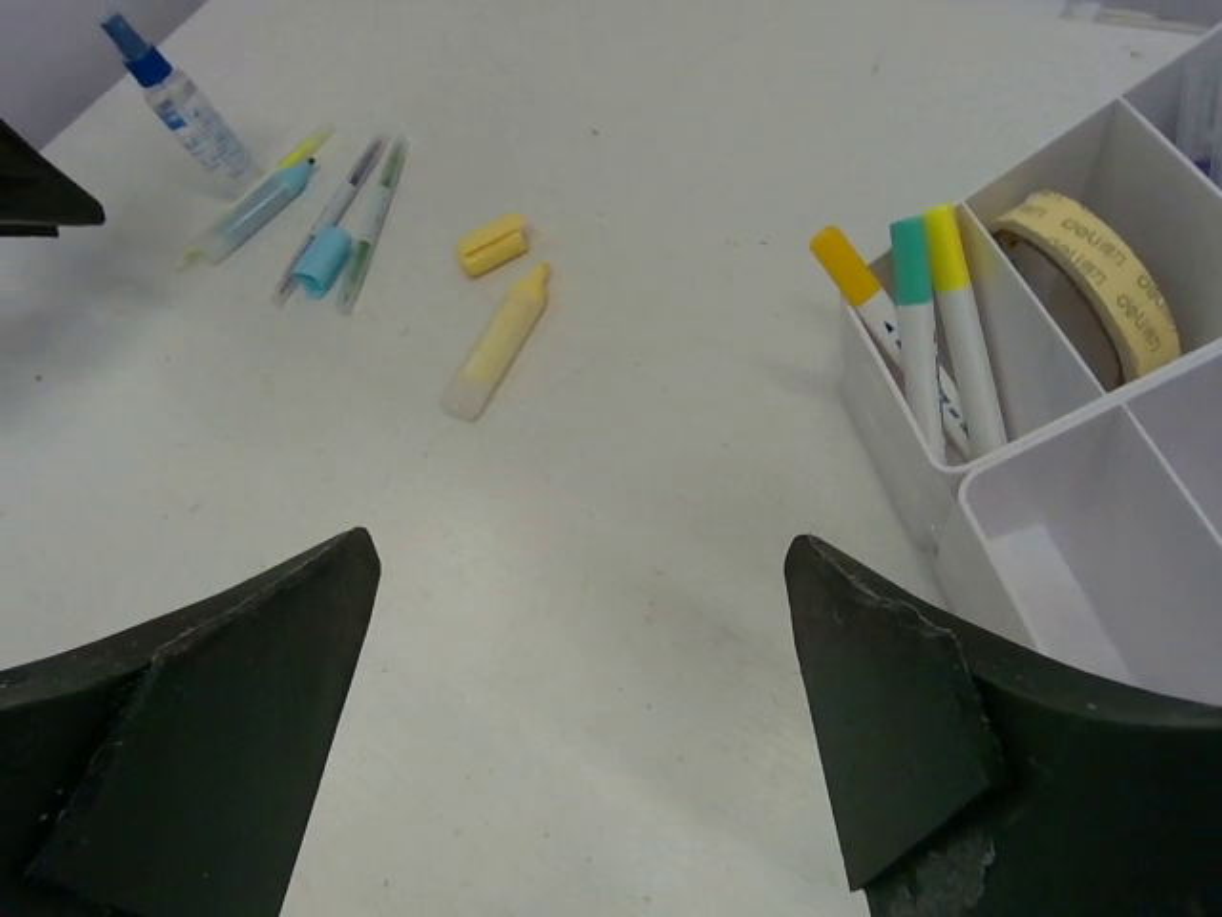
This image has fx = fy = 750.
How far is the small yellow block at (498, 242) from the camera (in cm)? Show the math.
Real size ≈ 4.1 cm
Endpoints: (461, 262), (523, 229)
Size in pixels = √((523 − 461)² + (262 − 229)²) = 70 px
Depth = focal length × real size / size in pixels = 750 × 4.1 / 70 = 43.9 cm
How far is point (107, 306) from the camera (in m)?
0.521
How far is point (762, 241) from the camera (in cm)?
40.3
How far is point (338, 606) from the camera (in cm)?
13.1
